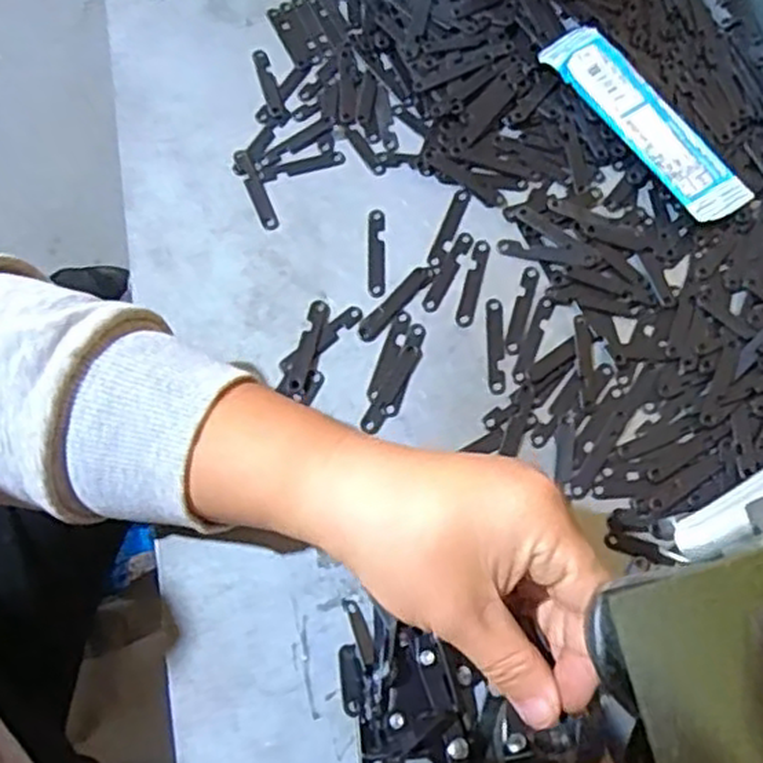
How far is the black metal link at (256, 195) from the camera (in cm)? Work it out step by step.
Edges: (238, 151), (275, 229)
Physical size ≈ 4.7 cm
Apparent size = √((275 - 238)² + (229 - 151)²) = 86 px
Focal length ≈ 780 px
Depth = focal length × physical size / apparent size = 780 × 4.7 / 86 = 42.6 cm
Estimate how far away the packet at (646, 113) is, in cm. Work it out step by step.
Edges: (561, 36), (732, 212)
Physical size ≈ 13.7 cm
Apparent size = √((732 - 561)² + (212 - 36)²) = 245 px
Depth = focal length × physical size / apparent size = 780 × 13.7 / 245 = 43.6 cm
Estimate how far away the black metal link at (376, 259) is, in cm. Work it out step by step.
Edges: (376, 209), (376, 297)
Physical size ≈ 4.7 cm
Apparent size = 297 - 209 = 88 px
Depth = focal length × physical size / apparent size = 780 × 4.7 / 88 = 41.7 cm
